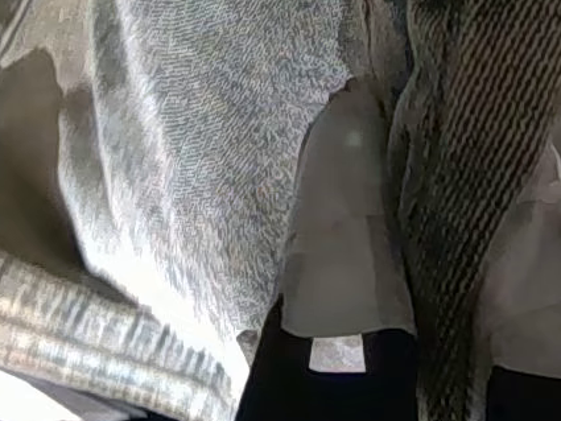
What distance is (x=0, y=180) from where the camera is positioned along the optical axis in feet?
0.84

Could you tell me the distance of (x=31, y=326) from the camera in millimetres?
249

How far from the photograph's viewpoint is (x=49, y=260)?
0.25 meters

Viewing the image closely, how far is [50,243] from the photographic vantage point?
0.25 m

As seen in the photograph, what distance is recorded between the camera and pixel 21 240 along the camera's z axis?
0.822 feet

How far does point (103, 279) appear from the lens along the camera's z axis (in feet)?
0.82

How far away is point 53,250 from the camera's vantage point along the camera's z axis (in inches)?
9.94

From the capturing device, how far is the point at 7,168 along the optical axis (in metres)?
0.26
